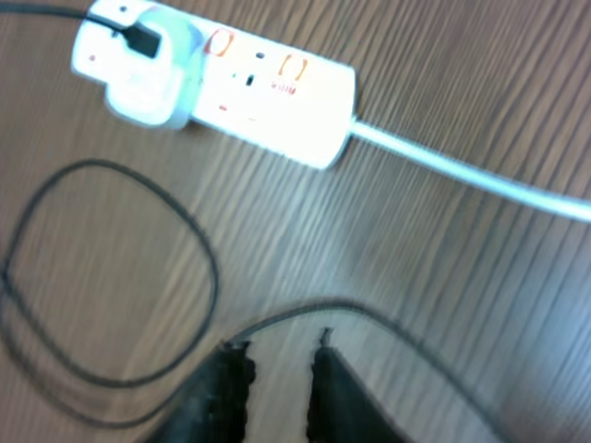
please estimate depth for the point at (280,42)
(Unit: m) Close to 0.281 m.
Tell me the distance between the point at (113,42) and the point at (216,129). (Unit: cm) My estimate is 9.0 cm.
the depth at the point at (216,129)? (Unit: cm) It's 29.3 cm away.
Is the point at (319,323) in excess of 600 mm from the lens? no
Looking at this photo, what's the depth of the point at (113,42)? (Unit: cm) The depth is 27.0 cm.
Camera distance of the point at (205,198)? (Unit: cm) Close to 29.7 cm.
